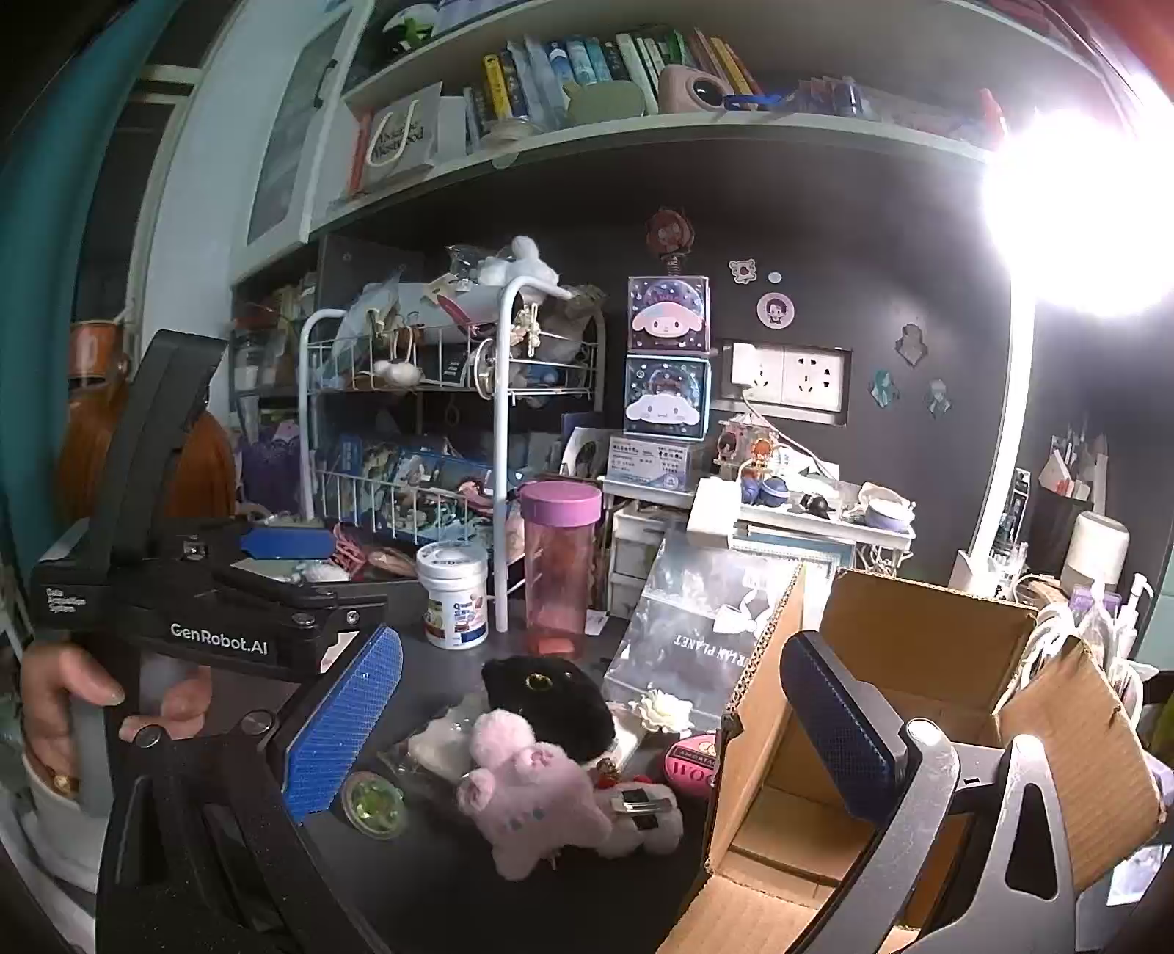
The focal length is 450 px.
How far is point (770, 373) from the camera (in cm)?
55.8
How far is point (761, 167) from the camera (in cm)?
34.3
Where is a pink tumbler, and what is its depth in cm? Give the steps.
Location: (560, 511)
Opposite edges: (525, 569), (591, 569)
Size in the image = 591 - 525 = 66 px
Physical size ≈ 5.8 cm
Distance = focal length * physical size / size in the image = 450 * 5.8 / 66 = 39.5 cm
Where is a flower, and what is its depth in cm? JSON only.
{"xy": [658, 710], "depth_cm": 31.2}
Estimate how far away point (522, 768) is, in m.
0.223
